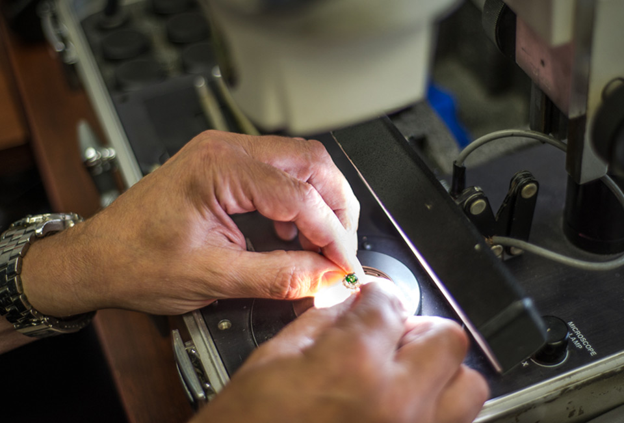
Tell me how far into the scene the black rubber knob at (554, 342) sits, measured from the camera.
=> 0.459 metres.
Give me the depth of pixel (177, 306).
=> 0.509 metres.
Could you figure out which of pixel (224, 202) and pixel (166, 361) is farther away?
=> Pixel (166, 361).
